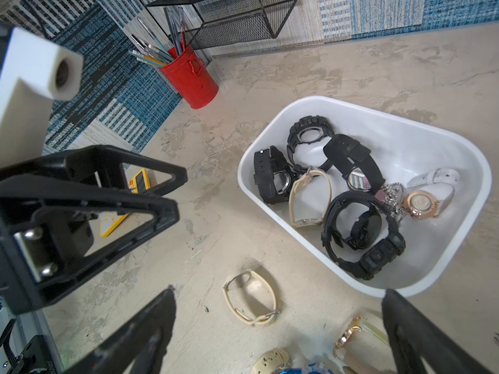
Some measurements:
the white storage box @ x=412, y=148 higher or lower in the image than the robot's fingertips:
higher
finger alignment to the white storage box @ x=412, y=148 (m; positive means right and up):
+0.151, +0.015
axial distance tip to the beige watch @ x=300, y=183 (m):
0.194
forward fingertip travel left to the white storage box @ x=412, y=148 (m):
0.171
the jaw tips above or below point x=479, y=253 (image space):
below
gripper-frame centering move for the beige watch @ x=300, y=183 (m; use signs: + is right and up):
+0.026, -0.038
